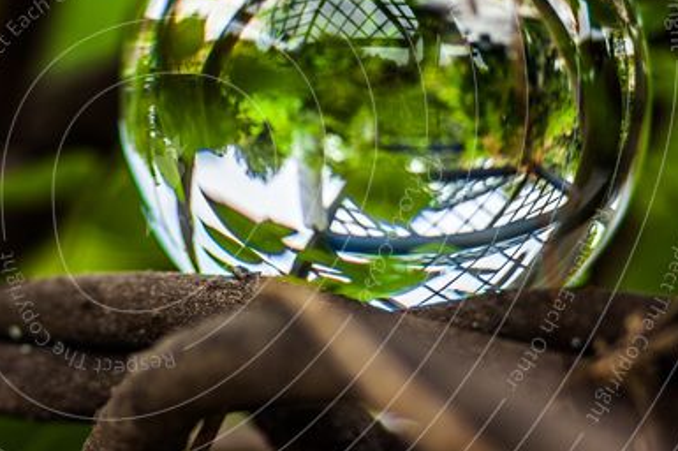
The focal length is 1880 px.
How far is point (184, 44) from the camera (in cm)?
29.1
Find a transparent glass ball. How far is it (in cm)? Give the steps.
Location: (386, 76)
Endpoints: (125, 76), (643, 80)
Size in the image = √((643 - 125)² + (80 - 76)²) = 518 px
Actual size ≈ 8.0 cm
Distance from the camera = focal length · actual size / size in the image = 1880 · 8.0 / 518 = 29.0 cm
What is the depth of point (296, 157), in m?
0.287
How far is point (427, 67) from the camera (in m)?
0.285
